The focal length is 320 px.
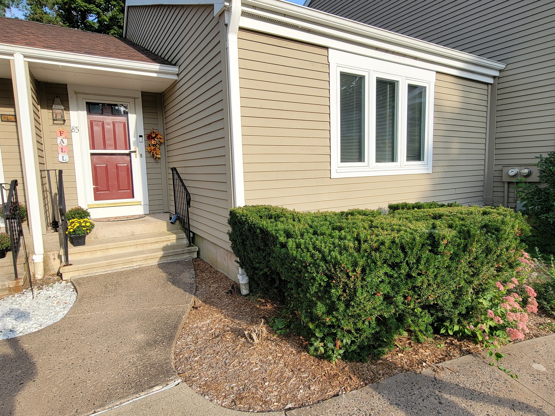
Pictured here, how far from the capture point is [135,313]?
3348 millimetres

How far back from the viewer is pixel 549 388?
7.32ft

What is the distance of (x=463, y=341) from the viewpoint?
280 cm

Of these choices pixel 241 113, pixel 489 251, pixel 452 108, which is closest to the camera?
pixel 489 251

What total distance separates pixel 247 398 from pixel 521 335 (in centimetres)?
220

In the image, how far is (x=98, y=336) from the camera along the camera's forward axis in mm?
2920

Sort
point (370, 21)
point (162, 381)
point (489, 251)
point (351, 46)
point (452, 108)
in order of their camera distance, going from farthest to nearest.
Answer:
1. point (370, 21)
2. point (452, 108)
3. point (351, 46)
4. point (489, 251)
5. point (162, 381)

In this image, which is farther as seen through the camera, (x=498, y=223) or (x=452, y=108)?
(x=452, y=108)

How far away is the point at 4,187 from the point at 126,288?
2867mm

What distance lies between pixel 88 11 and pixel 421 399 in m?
20.7

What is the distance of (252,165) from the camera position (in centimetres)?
391

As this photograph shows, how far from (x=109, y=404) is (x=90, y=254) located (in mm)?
2973

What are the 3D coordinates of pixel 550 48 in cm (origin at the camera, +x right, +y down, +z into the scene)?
(517, -302, 608)

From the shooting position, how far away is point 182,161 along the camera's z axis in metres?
5.49

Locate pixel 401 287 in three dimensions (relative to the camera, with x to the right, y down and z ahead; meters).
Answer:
(0.89, 0.58, 2.32)

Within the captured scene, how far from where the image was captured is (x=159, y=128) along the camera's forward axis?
6.16 m

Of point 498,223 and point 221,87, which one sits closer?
point 498,223

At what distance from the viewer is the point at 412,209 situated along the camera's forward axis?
4363 mm

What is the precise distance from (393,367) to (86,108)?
5973 mm

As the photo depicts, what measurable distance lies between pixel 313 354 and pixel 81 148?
17.0ft

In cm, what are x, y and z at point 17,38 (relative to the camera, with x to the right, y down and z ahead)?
(-358, -233, 441)

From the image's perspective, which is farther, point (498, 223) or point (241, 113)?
point (241, 113)

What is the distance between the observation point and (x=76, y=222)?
4.47m
